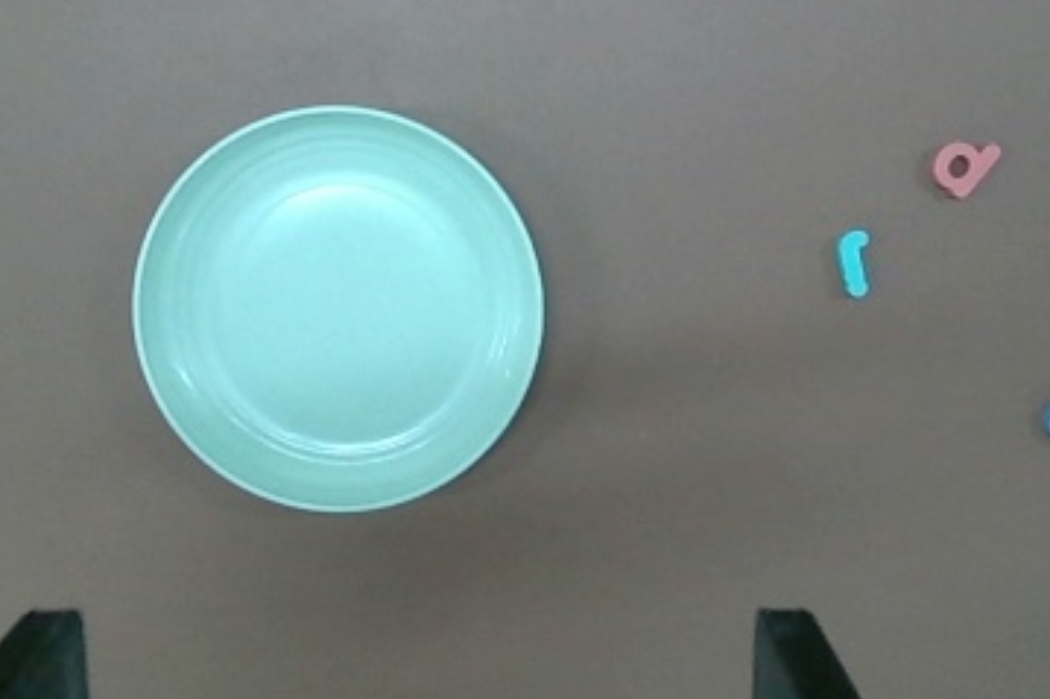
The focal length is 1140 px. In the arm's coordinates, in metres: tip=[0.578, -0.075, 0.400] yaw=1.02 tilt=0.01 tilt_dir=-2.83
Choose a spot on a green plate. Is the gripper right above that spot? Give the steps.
Green plate: pixel (337, 308)
Spot straight below the gripper: (479, 264)
Error right in the image ≈ -0.070 m
Error up in the image ≈ -0.021 m
Image right, in the arm's axes = (cos(yaw), sin(yaw)) = (cos(1.02), sin(1.02)) = (0.523, 0.852)
Image up, in the arm's axes = (-sin(yaw), cos(yaw)) = (-0.852, 0.523)
Move = error right * image right + error up * image up = -0.070 * (0.523, 0.852) + (-0.021) * (-0.852, 0.523) = (-0.019, -0.071) m
Goal = tip + move = (0.578, -0.075) + (-0.019, -0.071) = (0.559, -0.146) m
Length of the move = sqrt((-0.019)^2 + (-0.071)^2) = 0.073 m
Lined up (within 0.02 m)? 0.073 >= 0.02, so no
